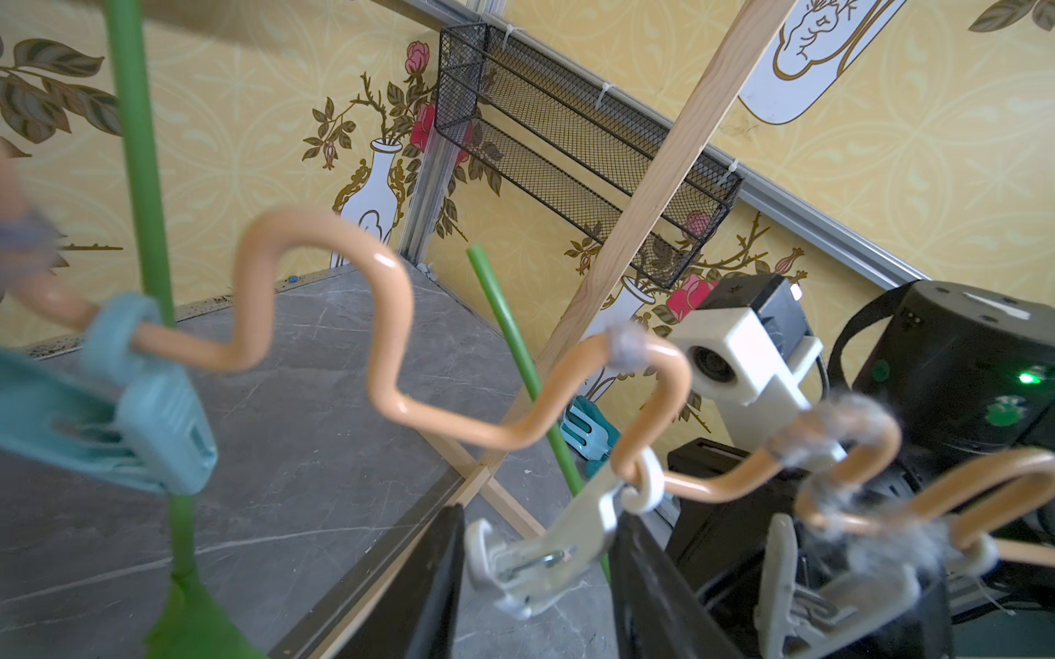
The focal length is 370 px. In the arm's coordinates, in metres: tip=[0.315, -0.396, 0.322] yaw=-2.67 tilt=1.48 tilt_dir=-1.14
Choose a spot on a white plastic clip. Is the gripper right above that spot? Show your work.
White plastic clip: at (542, 548)
Going straight down, the gripper lands at: (530, 527)
Gap right in the picture ~ 0.001 m
Gap up in the picture ~ -0.006 m
Picture right, in the arm's axes = (cos(yaw), sin(yaw)) = (cos(-2.67), sin(-2.67)) = (-0.891, -0.454)
Picture up, in the arm's axes = (-sin(yaw), cos(yaw)) = (0.454, -0.891)
Move = gap right * picture right + gap up * picture up = 0.001 * (-0.891, -0.454) + (-0.006) * (0.454, -0.891) = (-0.004, 0.005) m
Target = tip + move = (0.315, -0.396) + (-0.004, 0.005) = (0.311, -0.391) m
Length of the move = sqrt((-0.004)**2 + 0.005**2) = 0.006 m
Lined up (within 0.02 m)? 0.006 < 0.02, so yes
